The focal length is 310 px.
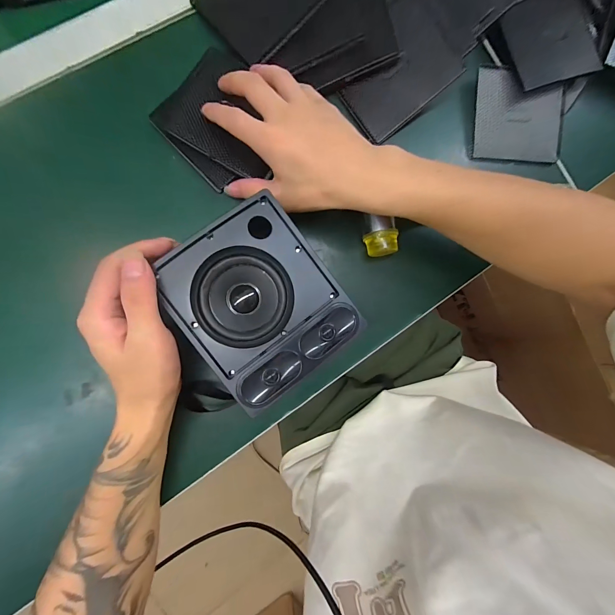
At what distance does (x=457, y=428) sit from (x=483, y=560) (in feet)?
0.47

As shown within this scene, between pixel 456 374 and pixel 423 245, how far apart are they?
0.23 m

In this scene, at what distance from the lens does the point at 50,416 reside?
0.51 meters

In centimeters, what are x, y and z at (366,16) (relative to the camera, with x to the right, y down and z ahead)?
(5.8, -28.6, 30.4)

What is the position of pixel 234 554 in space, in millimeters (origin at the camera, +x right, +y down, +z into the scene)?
(-236, 794, 994)

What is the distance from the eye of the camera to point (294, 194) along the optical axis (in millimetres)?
264

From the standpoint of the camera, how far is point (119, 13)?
0.31m

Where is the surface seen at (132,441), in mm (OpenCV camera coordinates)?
(-132, 101, 233)

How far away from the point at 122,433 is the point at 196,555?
40.45 inches

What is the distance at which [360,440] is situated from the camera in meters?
0.40

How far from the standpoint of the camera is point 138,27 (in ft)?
1.02

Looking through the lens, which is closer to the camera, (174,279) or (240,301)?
(174,279)

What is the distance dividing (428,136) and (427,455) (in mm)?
387

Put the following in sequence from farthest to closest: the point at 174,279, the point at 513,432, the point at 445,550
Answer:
1. the point at 513,432
2. the point at 445,550
3. the point at 174,279

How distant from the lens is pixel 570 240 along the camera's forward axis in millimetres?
250

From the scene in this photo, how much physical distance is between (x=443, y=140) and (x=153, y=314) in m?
0.38

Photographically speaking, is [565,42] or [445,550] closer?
[445,550]

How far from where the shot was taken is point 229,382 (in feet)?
0.78

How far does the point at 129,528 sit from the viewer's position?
24.6cm

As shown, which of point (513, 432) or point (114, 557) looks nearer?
point (114, 557)

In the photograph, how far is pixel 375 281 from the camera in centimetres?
34.1

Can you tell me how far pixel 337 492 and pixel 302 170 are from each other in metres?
0.35

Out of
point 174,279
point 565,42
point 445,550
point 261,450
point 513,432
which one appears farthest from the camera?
point 261,450
